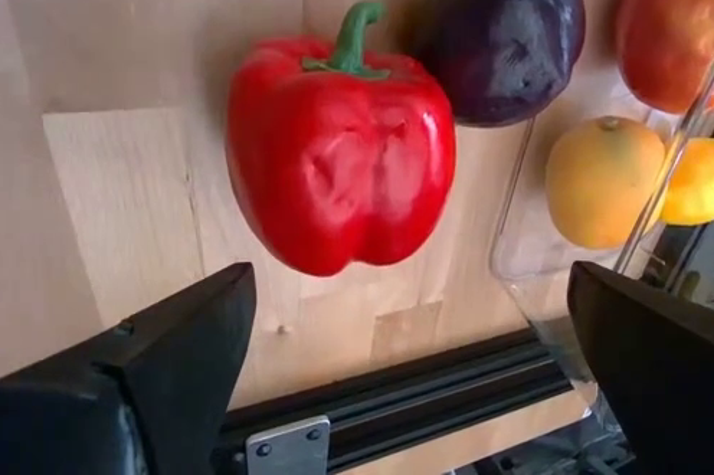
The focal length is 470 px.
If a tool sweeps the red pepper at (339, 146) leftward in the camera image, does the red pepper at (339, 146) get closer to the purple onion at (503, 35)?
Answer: No
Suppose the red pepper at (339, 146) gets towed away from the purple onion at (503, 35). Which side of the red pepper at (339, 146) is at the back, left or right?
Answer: Right
